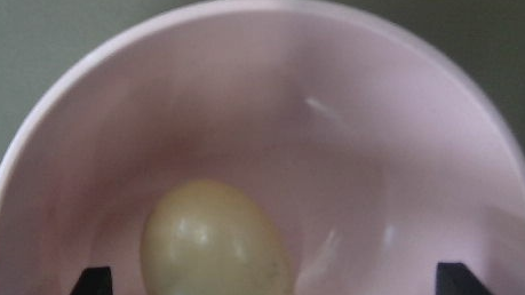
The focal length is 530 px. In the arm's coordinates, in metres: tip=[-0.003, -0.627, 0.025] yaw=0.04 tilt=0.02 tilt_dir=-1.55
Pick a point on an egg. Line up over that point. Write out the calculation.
Egg: pixel (216, 269)
Where the gripper would land: (269, 277)
Gap right in the picture ~ -0.016 m
Gap up in the picture ~ 0.007 m
Picture right, in the arm's axes = (cos(yaw), sin(yaw)) = (cos(0.04), sin(0.04)) = (0.999, 0.040)
Picture up, in the arm's axes = (-sin(yaw), cos(yaw)) = (-0.040, 0.999)
Move = gap right * picture right + gap up * picture up = -0.016 * (0.999, 0.040) + 0.007 * (-0.040, 0.999) = (-0.016, 0.006) m
Target = tip + move = (-0.003, -0.627) + (-0.016, 0.006) = (-0.019, -0.621) m
Distance to move = sqrt((-0.016)**2 + 0.006**2) = 0.017 m
Lined up already (within 0.02 m)? 0.017 < 0.02, so yes
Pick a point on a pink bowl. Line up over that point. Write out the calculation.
Pink bowl: pixel (387, 168)
Where the gripper would land: (269, 277)
Gap right in the picture ~ 0.038 m
Gap up in the picture ~ 0.030 m
Picture right, in the arm's axes = (cos(yaw), sin(yaw)) = (cos(0.04), sin(0.04)) = (0.999, 0.040)
Picture up, in the arm's axes = (-sin(yaw), cos(yaw)) = (-0.040, 0.999)
Move = gap right * picture right + gap up * picture up = 0.038 * (0.999, 0.040) + 0.030 * (-0.040, 0.999) = (0.037, 0.031) m
Target = tip + move = (-0.003, -0.627) + (0.037, 0.031) = (0.034, -0.596) m
Distance to move = sqrt(0.037**2 + 0.031**2) = 0.048 m
Lined up already (within 0.02 m)? 0.048 >= 0.02, so no
